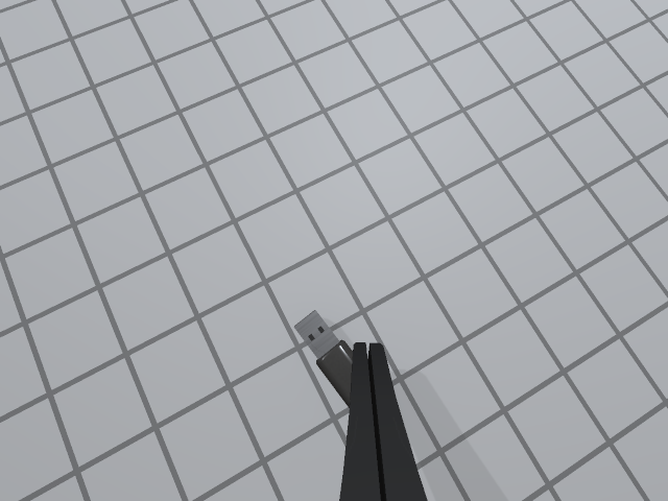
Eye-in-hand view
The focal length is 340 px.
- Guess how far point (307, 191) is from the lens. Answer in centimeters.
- Roughly 11.9 cm from the viewpoint.
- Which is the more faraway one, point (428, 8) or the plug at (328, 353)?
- Point (428, 8).
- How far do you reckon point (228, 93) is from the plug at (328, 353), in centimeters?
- Close to 9.9 cm.
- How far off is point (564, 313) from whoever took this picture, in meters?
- Roughly 0.113 m.
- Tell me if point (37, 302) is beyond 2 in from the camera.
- yep
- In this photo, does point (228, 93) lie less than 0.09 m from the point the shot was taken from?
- nope
